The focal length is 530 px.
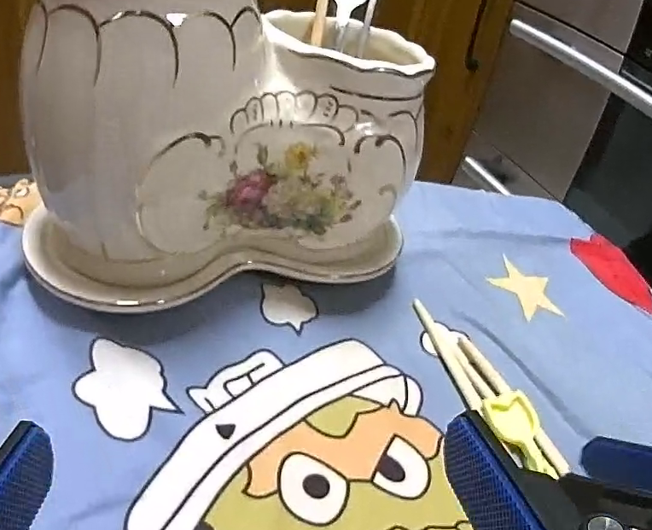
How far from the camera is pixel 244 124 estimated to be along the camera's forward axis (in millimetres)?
175

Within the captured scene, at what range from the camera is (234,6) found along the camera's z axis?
0.501 ft

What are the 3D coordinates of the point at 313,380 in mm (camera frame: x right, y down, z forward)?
(-5, 48, 216)

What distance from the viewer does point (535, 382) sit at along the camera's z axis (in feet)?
0.806

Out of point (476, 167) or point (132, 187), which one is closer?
point (132, 187)

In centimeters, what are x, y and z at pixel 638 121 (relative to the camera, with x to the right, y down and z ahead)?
(36.1, -16.2, 50.7)

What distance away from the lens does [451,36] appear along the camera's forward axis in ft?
2.496

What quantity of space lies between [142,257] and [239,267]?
1.88 inches

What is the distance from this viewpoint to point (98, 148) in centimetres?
15.3

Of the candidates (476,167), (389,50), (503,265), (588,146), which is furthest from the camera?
(476,167)

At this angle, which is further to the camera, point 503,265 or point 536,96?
point 536,96

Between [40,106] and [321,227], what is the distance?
0.401ft

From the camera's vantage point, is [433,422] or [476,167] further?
[476,167]

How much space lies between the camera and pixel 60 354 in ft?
0.609

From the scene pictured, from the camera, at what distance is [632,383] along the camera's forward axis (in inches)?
10.33

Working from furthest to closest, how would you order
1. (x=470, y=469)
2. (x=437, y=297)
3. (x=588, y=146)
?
(x=588, y=146) > (x=437, y=297) > (x=470, y=469)

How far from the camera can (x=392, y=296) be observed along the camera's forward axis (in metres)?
0.271

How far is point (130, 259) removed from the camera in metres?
0.193

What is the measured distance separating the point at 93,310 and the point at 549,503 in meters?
0.188

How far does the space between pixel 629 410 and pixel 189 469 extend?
8.99 inches

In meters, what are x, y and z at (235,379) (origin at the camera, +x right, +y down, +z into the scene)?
(-0.036, 0.046, 0.206)

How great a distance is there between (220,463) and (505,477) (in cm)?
11.1

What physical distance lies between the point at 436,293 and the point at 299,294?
78 mm
